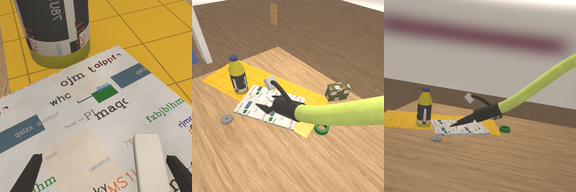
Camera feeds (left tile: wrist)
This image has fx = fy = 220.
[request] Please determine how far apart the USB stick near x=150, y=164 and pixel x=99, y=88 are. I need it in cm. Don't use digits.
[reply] seven centimetres
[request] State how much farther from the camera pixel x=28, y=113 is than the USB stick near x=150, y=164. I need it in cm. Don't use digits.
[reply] four centimetres
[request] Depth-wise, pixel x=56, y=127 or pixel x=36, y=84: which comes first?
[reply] pixel x=56, y=127
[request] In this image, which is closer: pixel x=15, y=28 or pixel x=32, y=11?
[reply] pixel x=32, y=11
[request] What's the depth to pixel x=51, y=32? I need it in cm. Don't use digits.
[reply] seventeen centimetres
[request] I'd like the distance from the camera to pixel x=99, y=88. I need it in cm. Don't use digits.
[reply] seventeen centimetres
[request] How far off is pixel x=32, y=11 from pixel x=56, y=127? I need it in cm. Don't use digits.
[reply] nine centimetres
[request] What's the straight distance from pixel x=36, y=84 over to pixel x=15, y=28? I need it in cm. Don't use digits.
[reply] eleven centimetres
